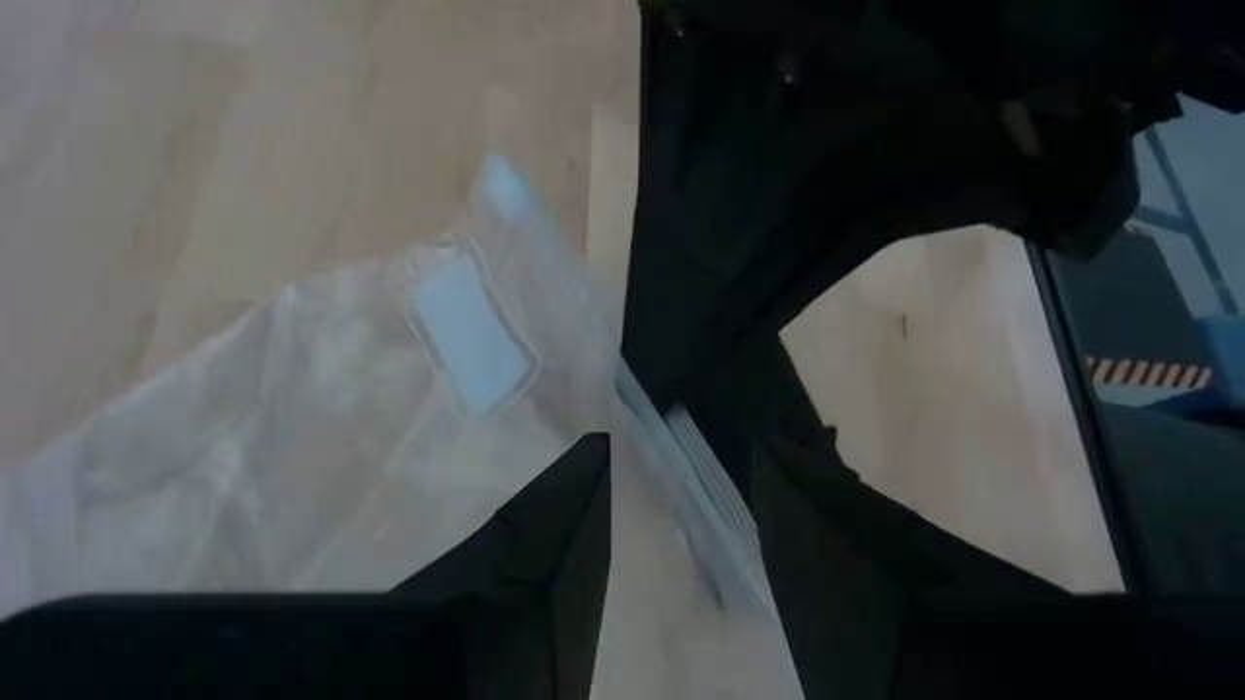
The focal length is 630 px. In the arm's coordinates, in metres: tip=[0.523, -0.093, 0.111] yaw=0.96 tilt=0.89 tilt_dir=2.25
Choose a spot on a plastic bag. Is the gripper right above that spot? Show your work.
Plastic bag: pixel (325, 446)
Where the gripper would land: (550, 566)
Gap right in the image ≈ -0.071 m
Gap up in the image ≈ 0.030 m
Image right, in the arm's axes = (cos(yaw), sin(yaw)) = (cos(0.96), sin(0.96)) = (0.574, 0.819)
Image up, in the arm's axes = (-sin(yaw), cos(yaw)) = (-0.819, 0.574)
Move = gap right · image right + gap up · image up = -0.071 · (0.574, 0.819) + 0.030 · (-0.819, 0.574) = (-0.065, -0.041) m
Goal = tip + move = (0.523, -0.093) + (-0.065, -0.041) = (0.458, -0.134) m
Distance to move = √((-0.065)² + (-0.041)²) = 0.077 m
Lined up (within 0.02 m)? 0.077 ≥ 0.02, so no
